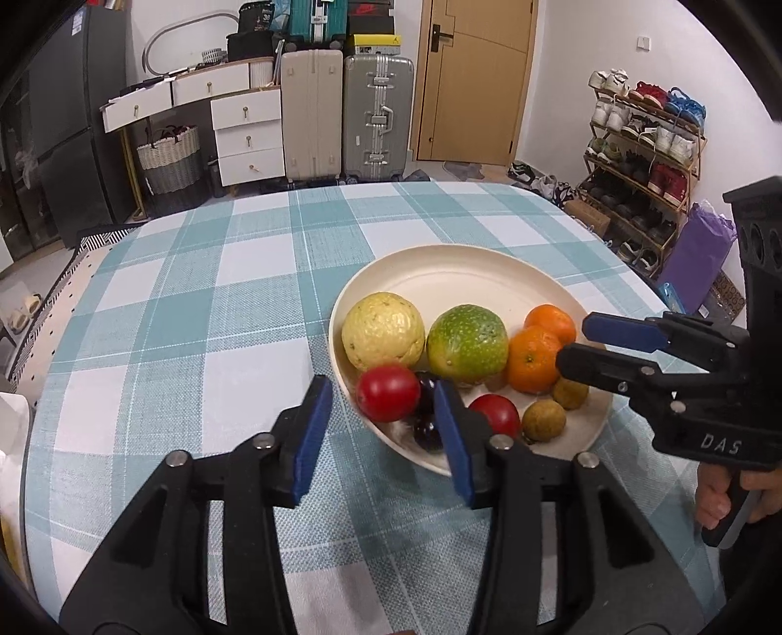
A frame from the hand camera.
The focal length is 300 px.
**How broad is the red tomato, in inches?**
1.2 in.

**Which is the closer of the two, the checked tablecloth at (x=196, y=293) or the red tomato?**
The red tomato.

